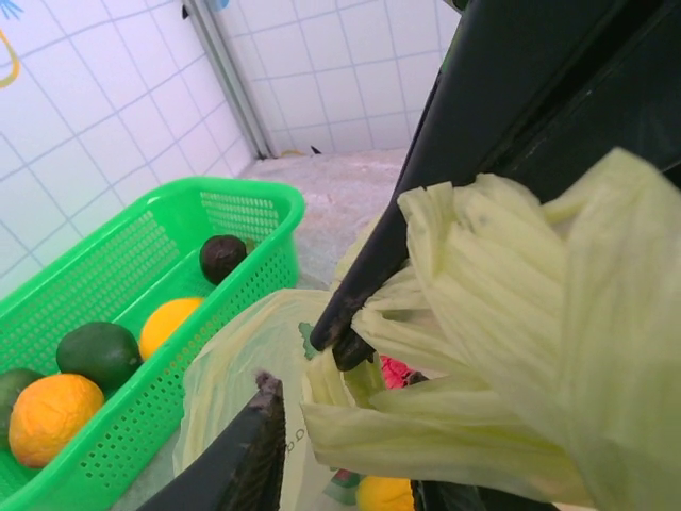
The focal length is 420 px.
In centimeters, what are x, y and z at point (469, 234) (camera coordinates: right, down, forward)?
(2.0, -0.3, 6.2)

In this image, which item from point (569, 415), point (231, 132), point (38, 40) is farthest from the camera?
point (231, 132)

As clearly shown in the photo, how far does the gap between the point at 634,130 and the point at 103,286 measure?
551 mm

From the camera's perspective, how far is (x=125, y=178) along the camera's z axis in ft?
1.910

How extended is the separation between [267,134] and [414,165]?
798 mm

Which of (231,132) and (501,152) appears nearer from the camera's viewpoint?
(501,152)

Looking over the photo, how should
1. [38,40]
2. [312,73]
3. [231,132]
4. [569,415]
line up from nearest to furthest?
[569,415]
[38,40]
[312,73]
[231,132]

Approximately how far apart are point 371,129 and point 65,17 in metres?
0.462

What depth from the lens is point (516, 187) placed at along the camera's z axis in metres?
0.061

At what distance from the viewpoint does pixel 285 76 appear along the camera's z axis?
2.381 ft

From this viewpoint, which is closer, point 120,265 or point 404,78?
point 120,265

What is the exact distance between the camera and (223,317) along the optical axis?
369 millimetres

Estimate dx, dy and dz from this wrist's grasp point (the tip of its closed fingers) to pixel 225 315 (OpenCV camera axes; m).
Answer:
(-0.103, 0.019, 0.274)

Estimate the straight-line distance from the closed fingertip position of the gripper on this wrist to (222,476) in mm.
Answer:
42

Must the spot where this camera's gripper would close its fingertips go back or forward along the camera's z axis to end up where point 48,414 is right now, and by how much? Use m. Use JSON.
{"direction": "forward", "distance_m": 0.245}

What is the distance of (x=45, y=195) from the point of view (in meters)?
0.487

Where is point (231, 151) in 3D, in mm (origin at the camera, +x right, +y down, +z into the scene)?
(-201, -197, 778)

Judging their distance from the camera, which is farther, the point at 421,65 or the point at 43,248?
the point at 421,65

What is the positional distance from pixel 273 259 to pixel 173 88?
0.409 meters

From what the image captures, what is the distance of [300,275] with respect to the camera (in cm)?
48.8

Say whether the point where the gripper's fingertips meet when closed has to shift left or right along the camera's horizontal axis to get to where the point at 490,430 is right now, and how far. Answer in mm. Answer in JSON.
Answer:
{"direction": "right", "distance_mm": 22}

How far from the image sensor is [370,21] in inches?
24.39

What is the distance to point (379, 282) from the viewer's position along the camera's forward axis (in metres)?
0.073

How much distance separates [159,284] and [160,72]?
0.330m

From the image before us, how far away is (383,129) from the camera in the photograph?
73.2 cm

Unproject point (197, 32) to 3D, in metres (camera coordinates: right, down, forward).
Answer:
(-0.237, -0.375, 0.690)

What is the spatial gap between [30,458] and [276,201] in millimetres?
315
